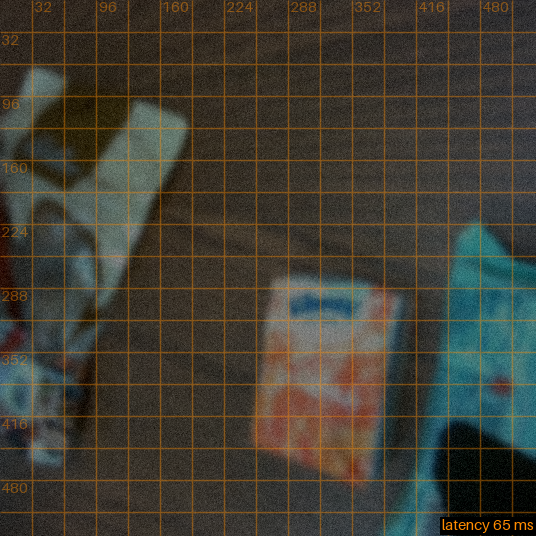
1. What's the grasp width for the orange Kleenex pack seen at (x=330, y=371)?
Around 0.051 meters, I'd say.
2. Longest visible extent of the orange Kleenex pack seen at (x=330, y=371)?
It's about 0.074 meters long.
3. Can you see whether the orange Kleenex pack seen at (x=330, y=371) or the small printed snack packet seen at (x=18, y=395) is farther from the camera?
My answer is the small printed snack packet.
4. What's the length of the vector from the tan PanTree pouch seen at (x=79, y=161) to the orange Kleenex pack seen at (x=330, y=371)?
Straight line: 0.182 meters.
